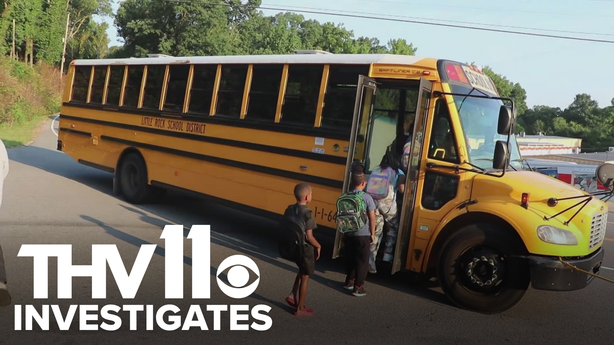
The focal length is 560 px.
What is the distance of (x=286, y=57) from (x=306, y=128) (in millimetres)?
1172

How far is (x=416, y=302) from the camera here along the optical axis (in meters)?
5.85

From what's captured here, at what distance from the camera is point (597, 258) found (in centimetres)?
568

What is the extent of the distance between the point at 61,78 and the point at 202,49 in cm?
1378

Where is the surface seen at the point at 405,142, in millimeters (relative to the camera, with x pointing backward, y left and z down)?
(-6617, -1172, -359)

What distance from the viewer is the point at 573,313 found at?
18.6 ft

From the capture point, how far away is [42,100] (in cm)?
3731

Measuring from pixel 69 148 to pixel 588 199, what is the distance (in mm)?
10489

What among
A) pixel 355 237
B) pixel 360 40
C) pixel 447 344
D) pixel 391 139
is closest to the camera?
pixel 447 344

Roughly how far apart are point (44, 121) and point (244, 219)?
27.2 m

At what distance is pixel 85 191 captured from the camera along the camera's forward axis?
11.5m

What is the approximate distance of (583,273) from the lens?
210 inches

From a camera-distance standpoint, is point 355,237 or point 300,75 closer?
point 355,237

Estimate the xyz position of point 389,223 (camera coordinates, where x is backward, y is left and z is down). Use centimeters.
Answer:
(-611, -90, 56)

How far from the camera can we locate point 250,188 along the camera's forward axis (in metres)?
7.88

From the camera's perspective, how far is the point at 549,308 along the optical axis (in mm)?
5828

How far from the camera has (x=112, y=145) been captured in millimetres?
10797

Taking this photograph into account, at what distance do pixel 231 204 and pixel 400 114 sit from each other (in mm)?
2931

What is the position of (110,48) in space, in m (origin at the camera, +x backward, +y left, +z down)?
(-79.25, 27.97, -17.73)

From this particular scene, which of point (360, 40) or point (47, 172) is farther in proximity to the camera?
point (360, 40)

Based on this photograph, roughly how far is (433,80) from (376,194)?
4.55 feet

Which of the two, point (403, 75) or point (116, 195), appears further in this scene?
point (116, 195)

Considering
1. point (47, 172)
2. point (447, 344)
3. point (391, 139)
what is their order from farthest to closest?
point (47, 172)
point (391, 139)
point (447, 344)
